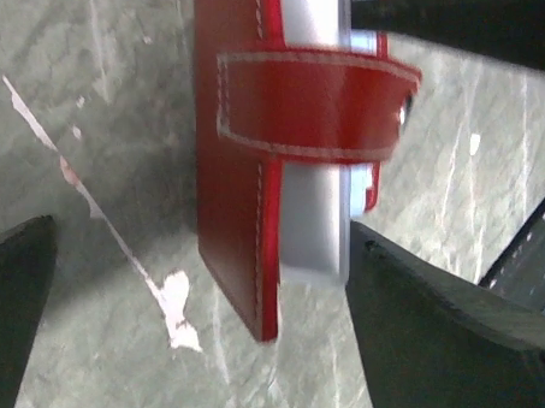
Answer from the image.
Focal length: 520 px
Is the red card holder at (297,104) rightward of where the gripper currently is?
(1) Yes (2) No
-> 1
